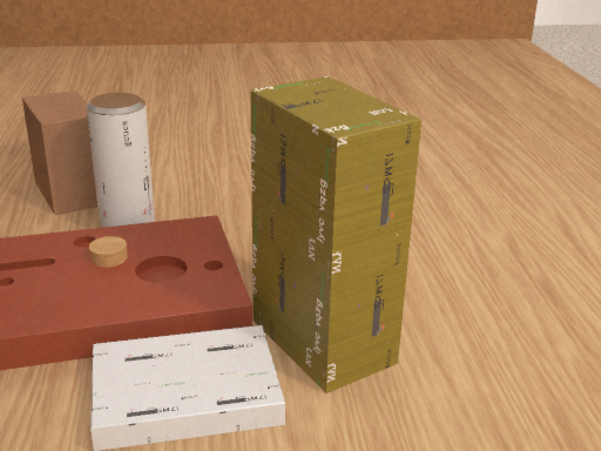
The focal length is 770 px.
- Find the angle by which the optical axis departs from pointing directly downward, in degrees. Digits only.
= 62
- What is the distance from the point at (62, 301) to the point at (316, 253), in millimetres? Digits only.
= 219
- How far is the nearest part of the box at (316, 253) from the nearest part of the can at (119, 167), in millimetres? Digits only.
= 177
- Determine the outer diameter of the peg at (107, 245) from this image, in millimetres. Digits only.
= 31
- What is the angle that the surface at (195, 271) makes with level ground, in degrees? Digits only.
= 0
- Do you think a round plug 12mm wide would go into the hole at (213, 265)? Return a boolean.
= True
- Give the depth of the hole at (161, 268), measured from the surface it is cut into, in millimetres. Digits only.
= 9
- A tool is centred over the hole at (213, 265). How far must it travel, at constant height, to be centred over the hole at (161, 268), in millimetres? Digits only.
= 44
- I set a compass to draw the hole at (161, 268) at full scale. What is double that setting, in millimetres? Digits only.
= 43
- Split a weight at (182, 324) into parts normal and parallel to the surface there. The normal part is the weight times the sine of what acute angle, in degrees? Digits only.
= 0
